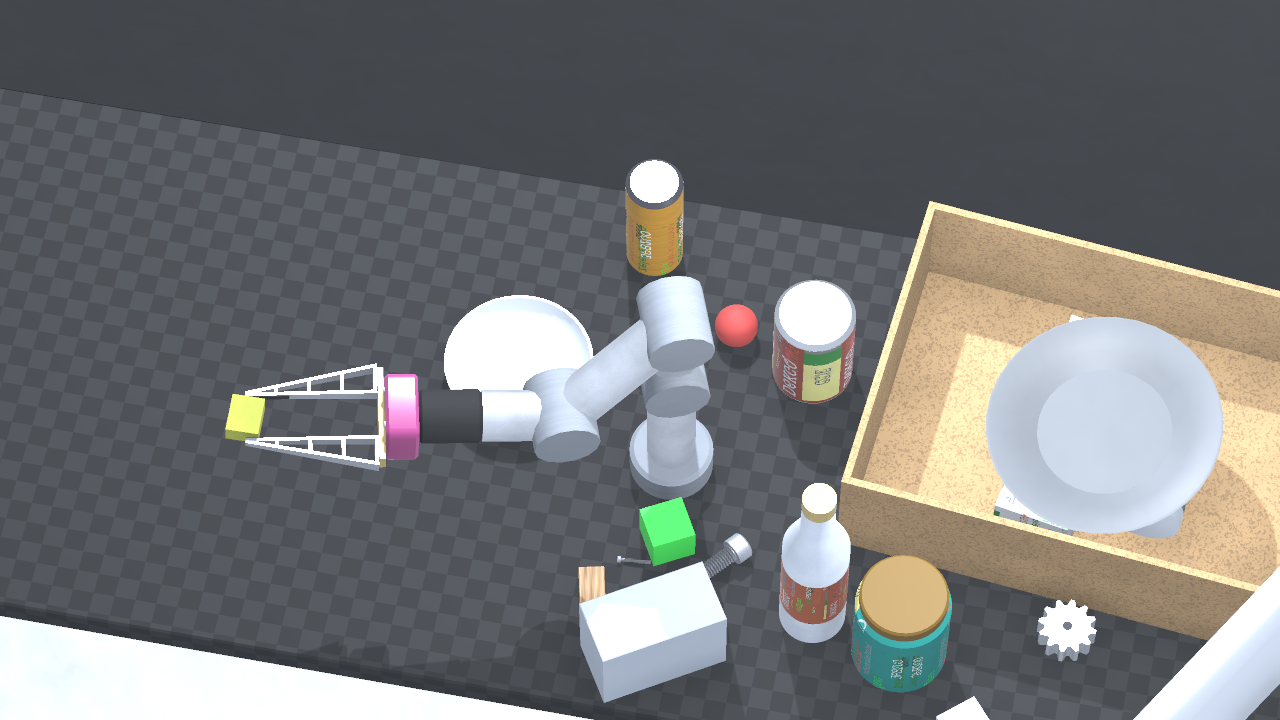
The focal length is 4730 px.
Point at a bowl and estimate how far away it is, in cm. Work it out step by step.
Pixel: (513, 343)
Endpoints: (444, 368), (576, 318)
Span in the image = sqrt((576 - 444)^2 + (368 - 318)^2) = 141 px
Actual span: about 13.1 cm
Distance from the camera = focal length * actual span / span in the image = 4730 * 13.1 / 141 = 439.5 cm
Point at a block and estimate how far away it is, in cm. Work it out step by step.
Pixel: (667, 531)
Endpoints: (659, 503), (675, 559)
Span in the image = sqrt((675 - 659)^2 + (559 - 503)^2) = 58 px
Actual span: about 5.3 cm
Distance from the camera = focal length * actual span / span in the image = 4730 * 5.3 / 58 = 432.2 cm
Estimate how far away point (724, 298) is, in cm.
442.2
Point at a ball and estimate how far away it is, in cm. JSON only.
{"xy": [736, 325], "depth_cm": 436.5}
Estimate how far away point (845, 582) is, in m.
4.181
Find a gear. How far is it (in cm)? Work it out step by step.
Pixel: (1066, 630)
Endpoints: (1037, 630), (1095, 630)
Span in the image = 1095 - 1037 = 58 px
Actual span: about 5.2 cm
Distance from the camera = focal length * actual span / span in the image = 4730 * 5.2 / 58 = 424.1 cm
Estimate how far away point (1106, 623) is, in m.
4.262
